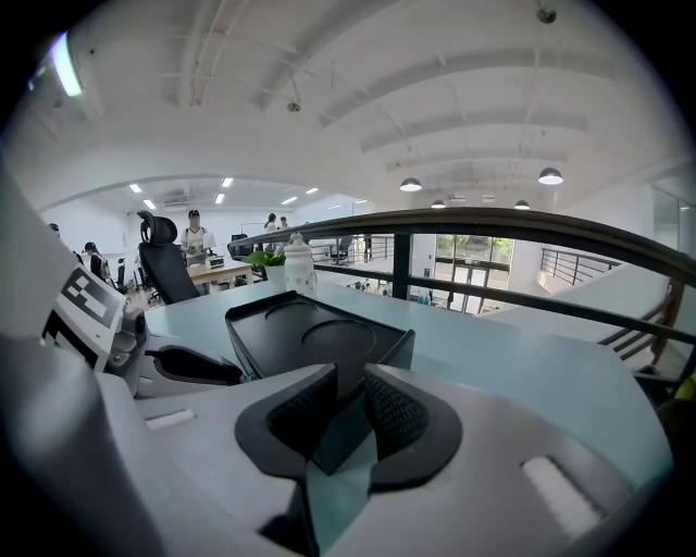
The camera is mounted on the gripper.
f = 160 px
[request] What's the distance between the box at [317, 342] and the point at [452, 187]?
[reply] 24.6ft
[request] What's the depth of the box at [317, 342] in this frame?
[reply] 0.6ft
[request] Kindly provide the distance between the point at [213, 229] and the point at [284, 166].
[reply] 15.6ft
